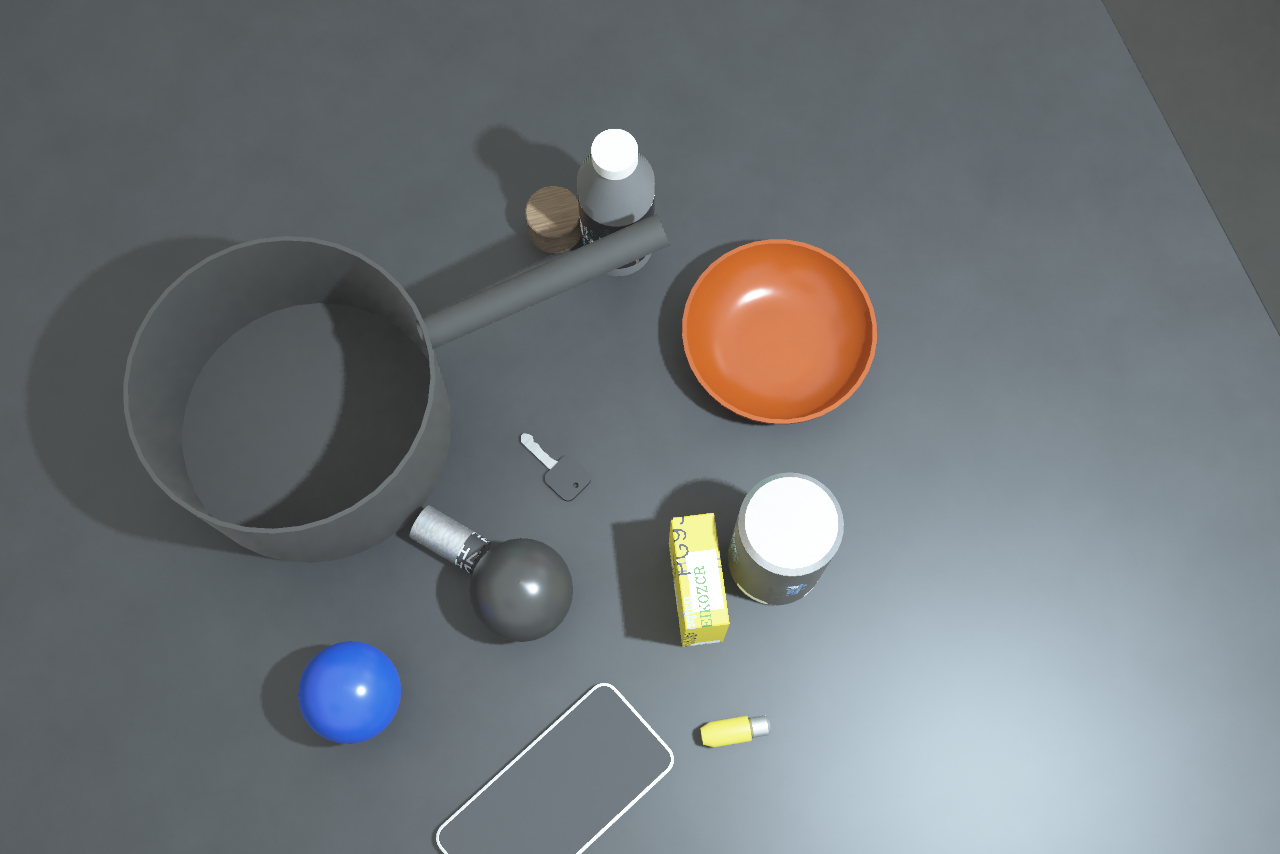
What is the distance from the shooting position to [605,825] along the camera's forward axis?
3.340 ft

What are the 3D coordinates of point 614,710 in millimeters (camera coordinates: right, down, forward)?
(-17, 191, 1038)

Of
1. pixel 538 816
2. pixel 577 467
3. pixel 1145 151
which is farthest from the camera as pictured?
pixel 1145 151

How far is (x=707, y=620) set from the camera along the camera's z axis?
97.8cm

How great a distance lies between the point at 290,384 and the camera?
1.10m

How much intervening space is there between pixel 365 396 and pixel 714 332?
255 mm

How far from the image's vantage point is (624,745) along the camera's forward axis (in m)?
1.03

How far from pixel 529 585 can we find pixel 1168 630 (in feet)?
1.45

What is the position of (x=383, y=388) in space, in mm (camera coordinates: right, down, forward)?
(-184, -28, 1104)

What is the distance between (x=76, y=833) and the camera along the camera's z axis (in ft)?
3.36

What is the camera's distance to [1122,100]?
117.0cm

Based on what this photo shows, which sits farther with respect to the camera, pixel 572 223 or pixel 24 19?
pixel 24 19

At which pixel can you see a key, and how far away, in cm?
(560, 471), 108.8 cm

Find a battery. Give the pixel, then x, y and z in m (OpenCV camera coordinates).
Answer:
[449,538], at (-0.130, 0.076, 1.052)

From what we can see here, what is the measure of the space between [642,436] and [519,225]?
0.19m

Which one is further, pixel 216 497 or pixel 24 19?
pixel 24 19

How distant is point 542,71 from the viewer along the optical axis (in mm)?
1177

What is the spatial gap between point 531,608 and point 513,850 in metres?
0.16

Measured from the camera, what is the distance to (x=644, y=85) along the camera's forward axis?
1.17 meters
